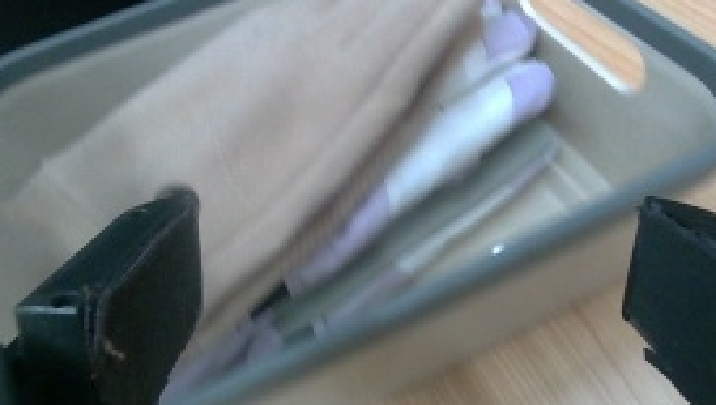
estimated depth of the beige cloth at pixel x=288, y=126	220 millimeters
the surface at x=341, y=87 depth from viewpoint	226 millimeters
Euclidean distance the beige cloth at pixel x=288, y=126 to the surface at x=118, y=364	162 millimeters
the surface at x=581, y=346–the surface at x=341, y=87 distance	141 millimeters
camera-nearest of the surface at x=9, y=197 and the surface at x=236, y=348	the surface at x=236, y=348
est. distance the surface at x=236, y=348 to the surface at x=597, y=84	185 millimeters
the surface at x=631, y=118 distance from the surface at x=9, y=197	269 millimeters
